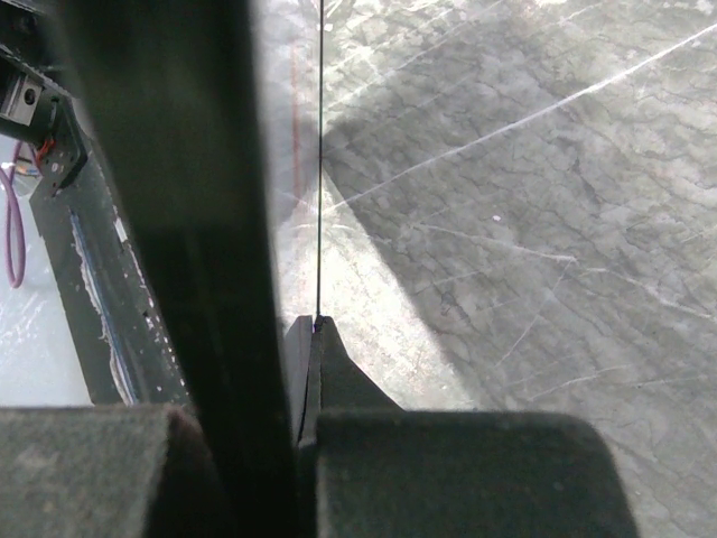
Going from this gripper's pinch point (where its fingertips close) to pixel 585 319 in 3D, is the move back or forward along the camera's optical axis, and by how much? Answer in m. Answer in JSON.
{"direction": "forward", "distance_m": 0.099}

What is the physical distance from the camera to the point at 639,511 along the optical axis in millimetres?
225

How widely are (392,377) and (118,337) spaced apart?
0.918 feet

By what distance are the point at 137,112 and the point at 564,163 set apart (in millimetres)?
263

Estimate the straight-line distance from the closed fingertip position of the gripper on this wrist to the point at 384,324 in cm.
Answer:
15.8

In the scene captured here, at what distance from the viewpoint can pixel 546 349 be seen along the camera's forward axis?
25.5 centimetres

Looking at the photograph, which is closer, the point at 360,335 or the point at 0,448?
the point at 0,448

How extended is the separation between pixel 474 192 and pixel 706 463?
167 millimetres

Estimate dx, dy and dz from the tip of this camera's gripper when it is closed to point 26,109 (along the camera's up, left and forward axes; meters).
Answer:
(0.077, 0.108, 0.022)

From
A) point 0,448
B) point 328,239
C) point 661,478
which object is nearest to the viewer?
point 0,448

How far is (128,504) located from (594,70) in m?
0.298

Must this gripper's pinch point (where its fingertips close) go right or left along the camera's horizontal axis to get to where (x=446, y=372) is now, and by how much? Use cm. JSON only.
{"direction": "right", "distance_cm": 6.5}

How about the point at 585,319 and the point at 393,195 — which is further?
the point at 393,195

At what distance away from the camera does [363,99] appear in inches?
13.27

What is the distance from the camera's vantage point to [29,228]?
0.557 m

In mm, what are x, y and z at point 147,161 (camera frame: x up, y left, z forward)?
(9, 18, 40)

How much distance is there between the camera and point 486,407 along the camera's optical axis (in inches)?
10.45

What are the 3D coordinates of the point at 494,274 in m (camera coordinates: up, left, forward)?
(-0.003, -0.075, 0.274)

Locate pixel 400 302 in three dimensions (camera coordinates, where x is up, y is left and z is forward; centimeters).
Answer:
(-2.0, -2.5, 30.0)

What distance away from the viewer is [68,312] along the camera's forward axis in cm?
48.1

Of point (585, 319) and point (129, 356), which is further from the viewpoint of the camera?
point (129, 356)

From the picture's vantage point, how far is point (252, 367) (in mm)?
51

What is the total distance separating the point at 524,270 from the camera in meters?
0.266

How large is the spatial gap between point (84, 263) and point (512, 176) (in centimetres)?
42.3

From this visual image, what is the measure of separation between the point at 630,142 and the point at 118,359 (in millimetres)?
422

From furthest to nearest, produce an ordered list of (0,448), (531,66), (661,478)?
(531,66) → (661,478) → (0,448)

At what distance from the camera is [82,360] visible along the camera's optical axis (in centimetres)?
45.7
